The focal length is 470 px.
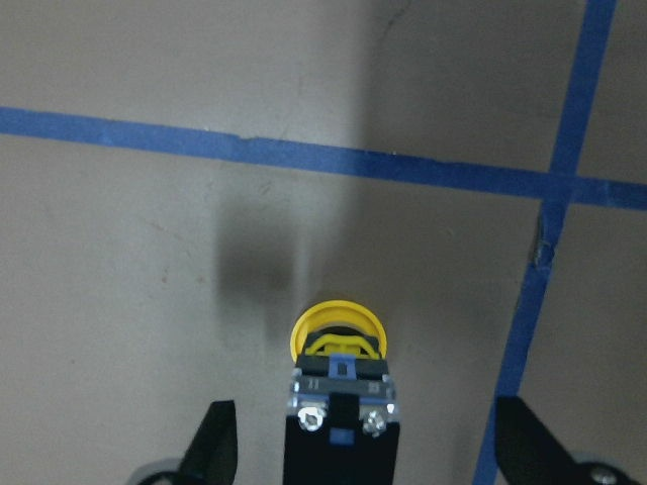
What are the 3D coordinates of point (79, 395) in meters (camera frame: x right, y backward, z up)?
(-0.108, -0.205, -0.066)

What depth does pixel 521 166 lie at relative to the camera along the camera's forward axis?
0.573 feet

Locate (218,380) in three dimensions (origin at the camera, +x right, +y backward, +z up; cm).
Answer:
(-4.6, -20.2, -5.9)

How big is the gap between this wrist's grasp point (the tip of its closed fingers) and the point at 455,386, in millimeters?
59

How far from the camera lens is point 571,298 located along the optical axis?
189 mm

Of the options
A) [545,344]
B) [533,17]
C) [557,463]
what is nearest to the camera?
[557,463]

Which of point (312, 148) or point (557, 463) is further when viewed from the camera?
point (312, 148)

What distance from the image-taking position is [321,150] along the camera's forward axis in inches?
6.88

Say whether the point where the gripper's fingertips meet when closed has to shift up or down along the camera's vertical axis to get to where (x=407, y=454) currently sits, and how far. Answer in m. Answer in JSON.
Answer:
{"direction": "down", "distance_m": 0.037}

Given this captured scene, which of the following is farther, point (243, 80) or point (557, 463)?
point (243, 80)

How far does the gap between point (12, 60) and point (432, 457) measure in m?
0.232

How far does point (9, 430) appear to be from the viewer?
21.1 cm

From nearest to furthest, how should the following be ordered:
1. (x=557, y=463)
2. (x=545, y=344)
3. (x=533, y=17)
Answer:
(x=557, y=463) → (x=533, y=17) → (x=545, y=344)

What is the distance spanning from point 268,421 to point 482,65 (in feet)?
0.553

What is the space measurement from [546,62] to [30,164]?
0.635ft

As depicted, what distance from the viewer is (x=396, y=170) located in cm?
17.6

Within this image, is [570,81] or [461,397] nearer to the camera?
[570,81]

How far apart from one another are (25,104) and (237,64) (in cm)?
8.0

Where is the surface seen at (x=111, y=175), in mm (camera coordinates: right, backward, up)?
(-82, -179, 26)

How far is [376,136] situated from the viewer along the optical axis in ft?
0.567

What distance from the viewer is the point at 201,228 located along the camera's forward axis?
0.603 ft

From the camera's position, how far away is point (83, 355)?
0.200 meters

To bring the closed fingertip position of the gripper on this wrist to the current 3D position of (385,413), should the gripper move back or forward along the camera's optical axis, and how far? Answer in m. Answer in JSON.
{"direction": "back", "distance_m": 0.039}

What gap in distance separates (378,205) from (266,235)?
1.78 inches

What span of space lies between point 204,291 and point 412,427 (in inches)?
4.27

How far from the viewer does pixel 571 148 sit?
6.79 inches

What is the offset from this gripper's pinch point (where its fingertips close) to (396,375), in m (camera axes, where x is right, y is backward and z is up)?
(0.018, -0.039, 0.002)
